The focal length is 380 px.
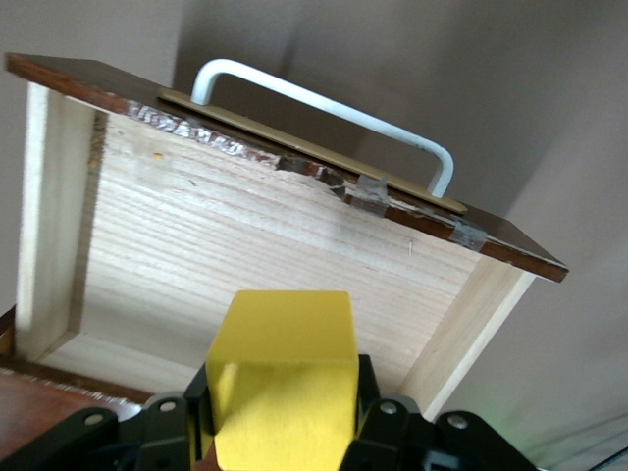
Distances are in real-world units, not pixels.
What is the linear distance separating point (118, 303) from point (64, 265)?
0.188ft

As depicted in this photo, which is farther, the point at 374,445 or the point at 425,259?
the point at 425,259

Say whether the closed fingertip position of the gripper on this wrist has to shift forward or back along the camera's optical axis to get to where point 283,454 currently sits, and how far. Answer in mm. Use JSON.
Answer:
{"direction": "back", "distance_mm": 36}

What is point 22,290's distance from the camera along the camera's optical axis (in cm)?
25.9

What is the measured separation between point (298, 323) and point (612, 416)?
0.62m

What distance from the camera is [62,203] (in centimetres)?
25.6

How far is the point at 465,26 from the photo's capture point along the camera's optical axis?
1.041ft

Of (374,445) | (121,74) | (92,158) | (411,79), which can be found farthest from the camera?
(411,79)

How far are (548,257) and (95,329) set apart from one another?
0.36 metres

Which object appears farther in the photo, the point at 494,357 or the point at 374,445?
the point at 494,357

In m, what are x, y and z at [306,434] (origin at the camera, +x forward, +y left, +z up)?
(0.126, 0.003, -0.066)

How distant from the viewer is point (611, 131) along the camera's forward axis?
35.2 centimetres

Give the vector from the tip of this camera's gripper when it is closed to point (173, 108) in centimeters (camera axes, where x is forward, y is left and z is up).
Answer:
(4.5, 6.8, 13.1)

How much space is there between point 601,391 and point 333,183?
1.758ft

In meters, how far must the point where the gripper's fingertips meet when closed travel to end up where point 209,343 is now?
0.21

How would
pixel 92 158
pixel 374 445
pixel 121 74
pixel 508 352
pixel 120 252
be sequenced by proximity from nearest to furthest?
1. pixel 374 445
2. pixel 121 74
3. pixel 92 158
4. pixel 120 252
5. pixel 508 352

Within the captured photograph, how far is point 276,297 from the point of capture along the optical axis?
160 millimetres

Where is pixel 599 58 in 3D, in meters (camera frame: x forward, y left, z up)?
(0.324, -0.243, 0.154)

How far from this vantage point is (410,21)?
31.8cm

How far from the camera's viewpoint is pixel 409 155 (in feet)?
1.22

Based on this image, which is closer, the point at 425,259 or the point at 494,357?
the point at 425,259

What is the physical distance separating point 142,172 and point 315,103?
0.457 feet

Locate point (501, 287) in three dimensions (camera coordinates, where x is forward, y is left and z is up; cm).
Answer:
(26.3, -12.9, -3.5)

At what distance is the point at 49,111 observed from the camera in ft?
0.69

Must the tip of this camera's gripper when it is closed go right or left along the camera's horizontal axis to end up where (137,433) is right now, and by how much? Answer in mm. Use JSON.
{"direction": "left", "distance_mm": 41}

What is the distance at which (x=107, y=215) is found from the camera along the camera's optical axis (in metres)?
0.29

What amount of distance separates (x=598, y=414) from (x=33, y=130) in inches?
28.29
